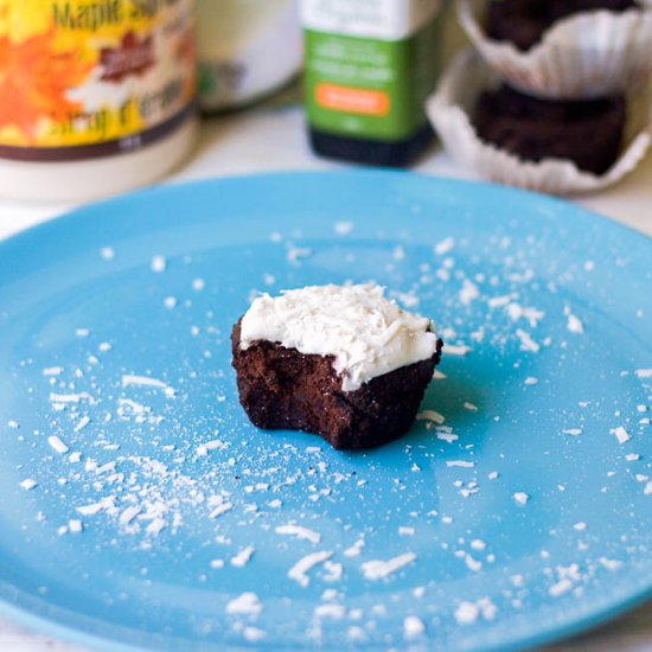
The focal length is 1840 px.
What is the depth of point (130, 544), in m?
0.47
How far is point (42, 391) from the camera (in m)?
0.53
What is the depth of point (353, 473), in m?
0.50
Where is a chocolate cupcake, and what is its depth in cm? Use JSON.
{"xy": [333, 363], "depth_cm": 50.4}
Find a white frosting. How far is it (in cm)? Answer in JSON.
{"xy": [343, 328], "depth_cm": 50.6}
